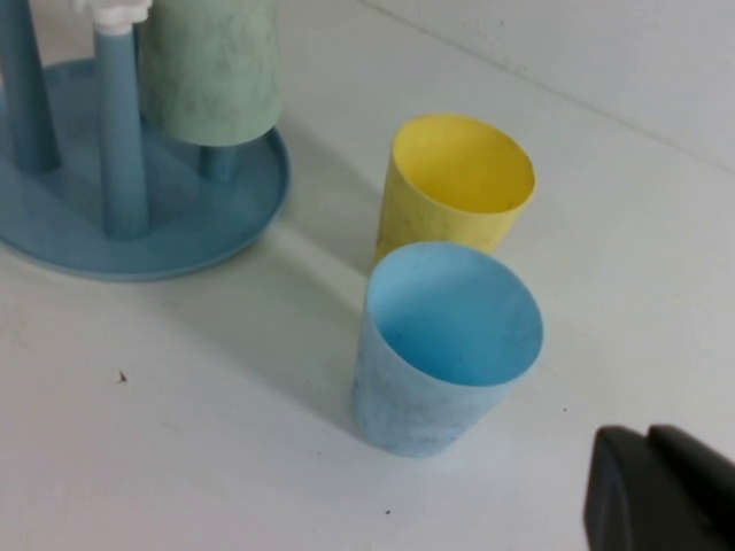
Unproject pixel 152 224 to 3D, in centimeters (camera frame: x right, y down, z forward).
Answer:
(-12.0, -3.7, 39.4)

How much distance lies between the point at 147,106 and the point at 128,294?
9.9 cm

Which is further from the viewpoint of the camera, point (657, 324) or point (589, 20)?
point (589, 20)

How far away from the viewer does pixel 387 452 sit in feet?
1.127

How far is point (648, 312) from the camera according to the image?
44.6cm

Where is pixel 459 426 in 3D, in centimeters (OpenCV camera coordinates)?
(4.1, 6.0, 30.5)

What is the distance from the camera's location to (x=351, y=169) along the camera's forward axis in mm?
468

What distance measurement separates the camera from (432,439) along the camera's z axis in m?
0.315

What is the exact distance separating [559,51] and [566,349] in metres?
0.279

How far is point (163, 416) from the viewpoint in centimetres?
33.0

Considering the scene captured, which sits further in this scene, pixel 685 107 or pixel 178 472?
pixel 685 107

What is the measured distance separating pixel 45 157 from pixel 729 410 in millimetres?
419

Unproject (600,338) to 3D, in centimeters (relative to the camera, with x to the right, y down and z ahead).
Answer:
(14.2, 2.9, 42.3)

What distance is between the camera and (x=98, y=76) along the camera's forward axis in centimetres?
31.1

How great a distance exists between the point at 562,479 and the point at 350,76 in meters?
0.333

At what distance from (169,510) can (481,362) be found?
0.157 m

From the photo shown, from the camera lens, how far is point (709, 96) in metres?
0.540

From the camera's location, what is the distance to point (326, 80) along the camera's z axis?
52.3cm

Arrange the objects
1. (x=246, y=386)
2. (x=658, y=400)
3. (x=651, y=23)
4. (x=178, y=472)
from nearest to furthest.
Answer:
(x=178, y=472)
(x=246, y=386)
(x=658, y=400)
(x=651, y=23)

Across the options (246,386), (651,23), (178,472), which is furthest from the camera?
(651,23)

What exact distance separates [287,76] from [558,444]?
12.68 inches

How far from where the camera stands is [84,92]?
44.8 cm

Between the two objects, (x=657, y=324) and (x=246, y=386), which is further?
(x=657, y=324)
